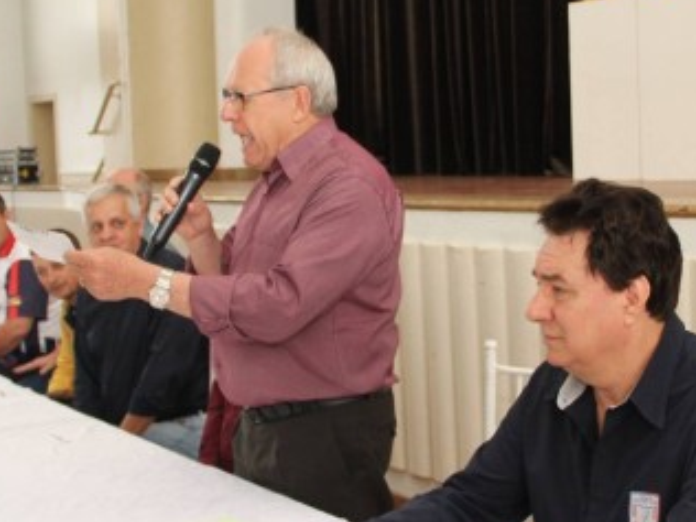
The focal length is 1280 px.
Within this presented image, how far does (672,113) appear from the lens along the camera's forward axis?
478 cm

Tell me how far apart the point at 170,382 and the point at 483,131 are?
4108mm

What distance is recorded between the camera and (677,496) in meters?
1.56

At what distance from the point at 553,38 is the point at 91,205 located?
376cm

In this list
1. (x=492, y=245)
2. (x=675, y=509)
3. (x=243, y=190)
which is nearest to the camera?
(x=675, y=509)

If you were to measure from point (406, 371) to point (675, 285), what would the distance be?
9.50ft

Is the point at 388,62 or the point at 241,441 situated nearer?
the point at 241,441

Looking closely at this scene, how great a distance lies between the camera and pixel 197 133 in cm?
757

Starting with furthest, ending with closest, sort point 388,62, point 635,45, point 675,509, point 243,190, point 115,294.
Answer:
point 388,62 > point 243,190 > point 635,45 > point 115,294 > point 675,509

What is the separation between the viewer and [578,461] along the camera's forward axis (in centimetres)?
166

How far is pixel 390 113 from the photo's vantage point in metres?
7.74

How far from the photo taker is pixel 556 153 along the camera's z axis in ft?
22.4

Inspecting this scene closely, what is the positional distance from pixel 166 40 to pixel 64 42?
4200mm

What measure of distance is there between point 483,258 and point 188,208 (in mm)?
1727

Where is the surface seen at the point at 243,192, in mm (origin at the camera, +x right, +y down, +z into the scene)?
(-461, -303, 5788)

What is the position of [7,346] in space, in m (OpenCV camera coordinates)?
(-1.16, 0.30, 4.53)

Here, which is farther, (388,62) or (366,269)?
(388,62)

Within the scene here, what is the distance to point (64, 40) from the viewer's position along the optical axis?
1147 centimetres

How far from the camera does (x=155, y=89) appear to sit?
760 cm

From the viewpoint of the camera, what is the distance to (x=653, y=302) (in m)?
1.61

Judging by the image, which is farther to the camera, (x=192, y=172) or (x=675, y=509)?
(x=192, y=172)

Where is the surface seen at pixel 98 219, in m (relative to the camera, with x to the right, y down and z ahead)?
(-0.68, -0.11, 3.58)

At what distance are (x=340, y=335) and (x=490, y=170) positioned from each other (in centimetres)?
493
